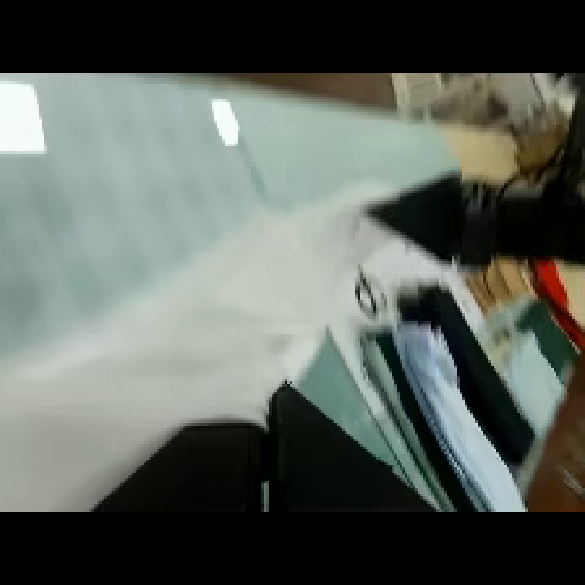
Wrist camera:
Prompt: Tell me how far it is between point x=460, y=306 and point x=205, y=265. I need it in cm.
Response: Approximately 73.3 centimetres

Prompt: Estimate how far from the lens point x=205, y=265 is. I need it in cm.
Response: Approximately 79.9 centimetres

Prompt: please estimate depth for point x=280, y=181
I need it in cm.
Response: Approximately 101.9 centimetres

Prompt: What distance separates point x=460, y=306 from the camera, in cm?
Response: Approximately 134.3 centimetres

